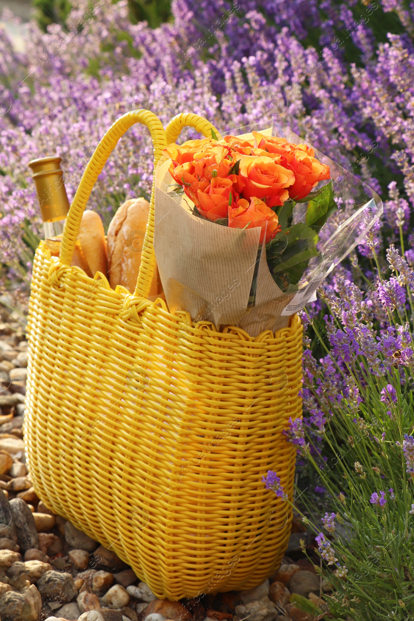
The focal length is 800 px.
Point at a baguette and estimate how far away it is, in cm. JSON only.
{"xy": [128, 245], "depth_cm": 99.9}
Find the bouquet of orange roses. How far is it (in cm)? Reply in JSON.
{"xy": [252, 227], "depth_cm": 73.3}
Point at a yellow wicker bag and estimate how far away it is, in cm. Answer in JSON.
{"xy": [159, 416], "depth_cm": 82.5}
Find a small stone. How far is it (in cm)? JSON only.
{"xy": [24, 524], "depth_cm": 98.3}
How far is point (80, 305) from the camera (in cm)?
91.5
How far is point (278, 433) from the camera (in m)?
0.85
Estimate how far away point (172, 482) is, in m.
0.82
